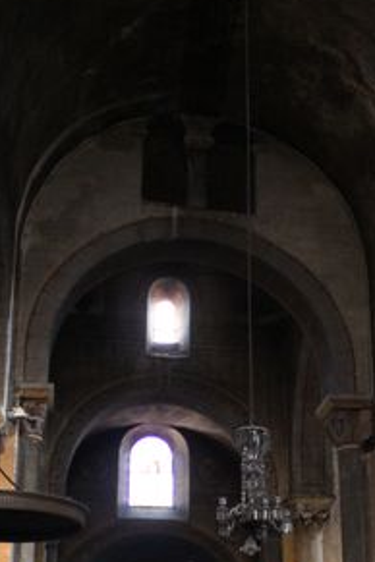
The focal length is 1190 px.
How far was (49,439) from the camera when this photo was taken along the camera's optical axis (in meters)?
24.5

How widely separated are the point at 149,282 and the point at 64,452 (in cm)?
407

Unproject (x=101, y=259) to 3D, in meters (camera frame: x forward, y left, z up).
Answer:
(17.48, 1.24, 0.29)

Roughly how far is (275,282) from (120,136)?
3.15m

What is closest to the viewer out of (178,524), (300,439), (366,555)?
(366,555)

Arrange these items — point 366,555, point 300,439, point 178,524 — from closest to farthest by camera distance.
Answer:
1. point 366,555
2. point 300,439
3. point 178,524

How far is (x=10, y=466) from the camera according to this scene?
15.3 m

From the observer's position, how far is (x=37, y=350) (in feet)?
54.5

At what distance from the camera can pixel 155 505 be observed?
29102mm

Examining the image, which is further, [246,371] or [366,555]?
[246,371]

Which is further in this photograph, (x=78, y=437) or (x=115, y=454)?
(x=115, y=454)

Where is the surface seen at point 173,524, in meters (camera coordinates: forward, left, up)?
(28.56, 0.37, -5.90)

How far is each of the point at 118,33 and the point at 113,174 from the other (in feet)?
8.46

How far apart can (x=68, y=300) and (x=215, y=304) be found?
29.3ft

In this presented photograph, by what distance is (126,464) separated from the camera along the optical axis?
29210mm

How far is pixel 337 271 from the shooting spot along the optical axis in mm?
17453

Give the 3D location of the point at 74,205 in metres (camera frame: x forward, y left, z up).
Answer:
(17.59, 1.62, 1.07)

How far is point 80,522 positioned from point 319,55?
8.03 m

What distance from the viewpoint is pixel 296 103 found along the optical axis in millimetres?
17141

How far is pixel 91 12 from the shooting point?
49.6 ft

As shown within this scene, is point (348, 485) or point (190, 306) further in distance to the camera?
point (190, 306)

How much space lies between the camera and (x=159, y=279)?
25768 millimetres

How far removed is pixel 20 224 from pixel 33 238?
110 cm
